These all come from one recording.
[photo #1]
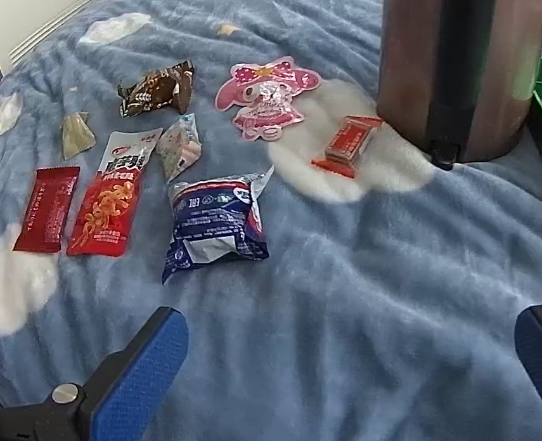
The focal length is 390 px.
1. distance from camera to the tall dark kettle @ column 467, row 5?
Approximately 15.2cm.
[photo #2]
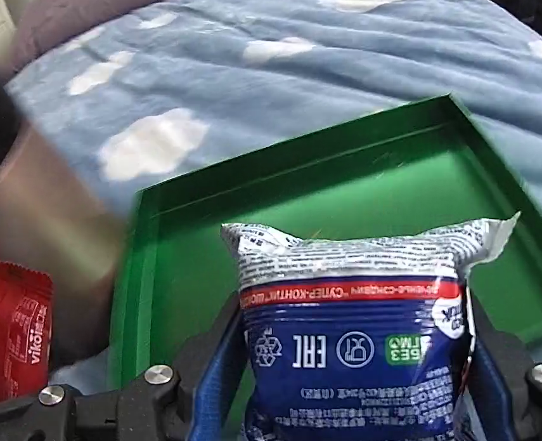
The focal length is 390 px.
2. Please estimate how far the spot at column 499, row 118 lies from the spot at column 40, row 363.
Approximately 36.9cm.
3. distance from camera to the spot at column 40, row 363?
Approximately 11.8cm.
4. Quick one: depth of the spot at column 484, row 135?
Approximately 25.3cm.
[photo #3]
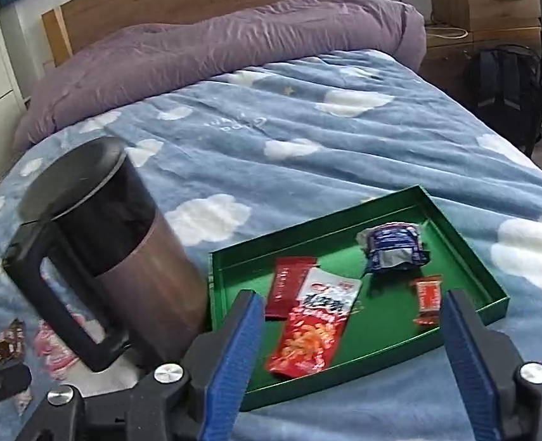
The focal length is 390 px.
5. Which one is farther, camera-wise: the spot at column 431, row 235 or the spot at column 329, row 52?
The spot at column 329, row 52.
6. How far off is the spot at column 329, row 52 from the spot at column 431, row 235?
Approximately 93.6cm.
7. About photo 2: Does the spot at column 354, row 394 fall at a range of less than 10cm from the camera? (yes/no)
Yes.
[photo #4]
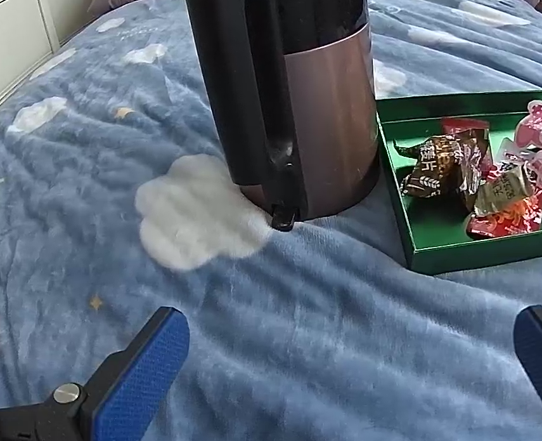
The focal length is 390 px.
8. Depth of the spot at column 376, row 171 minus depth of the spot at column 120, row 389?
Approximately 27.9cm.
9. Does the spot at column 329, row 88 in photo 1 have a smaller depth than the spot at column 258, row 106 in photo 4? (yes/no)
No.
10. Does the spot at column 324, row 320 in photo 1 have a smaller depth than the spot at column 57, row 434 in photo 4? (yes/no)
No.
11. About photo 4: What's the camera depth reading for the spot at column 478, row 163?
Approximately 32.3cm.
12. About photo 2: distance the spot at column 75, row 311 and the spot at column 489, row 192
Approximately 32.6cm.
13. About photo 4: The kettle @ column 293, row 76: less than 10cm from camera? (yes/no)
No.
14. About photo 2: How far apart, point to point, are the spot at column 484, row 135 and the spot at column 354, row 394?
Approximately 24.9cm.
